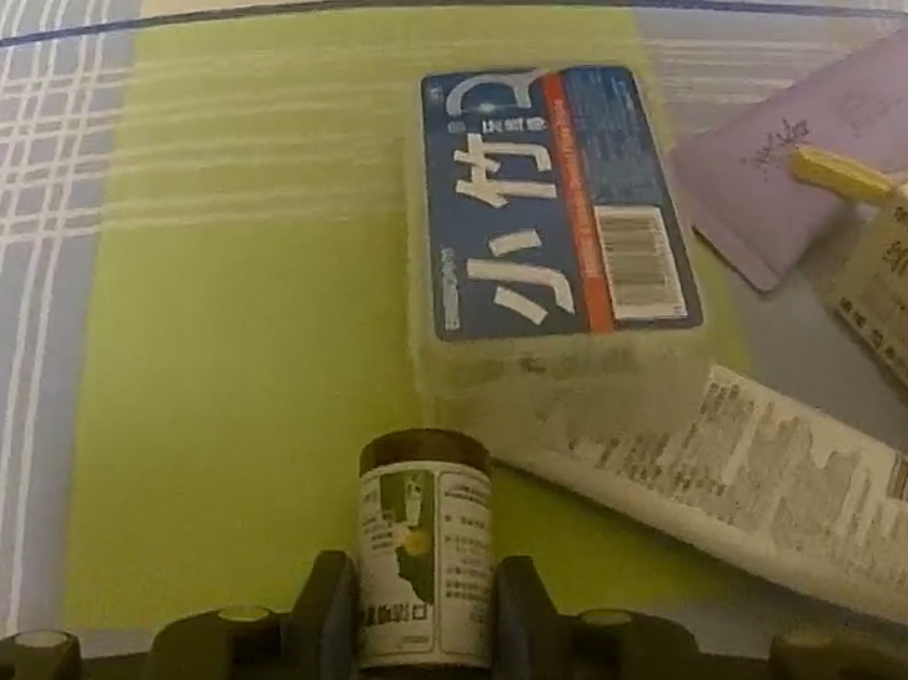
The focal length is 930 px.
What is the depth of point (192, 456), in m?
0.187
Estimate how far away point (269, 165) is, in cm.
22.6
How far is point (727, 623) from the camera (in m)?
0.171
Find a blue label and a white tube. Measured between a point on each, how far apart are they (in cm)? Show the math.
Blue label: at (553, 231), depth ≈ 17.4 cm
White tube: at (768, 484), depth ≈ 17.5 cm
Gap across the image ≈ 6.6 cm
Depth gap = 17.5 − 17.4 = 0.1 cm
Total distance = √(gap across the image² + depth gap²) = √(6.6² + 0.1²) = 6.6 cm
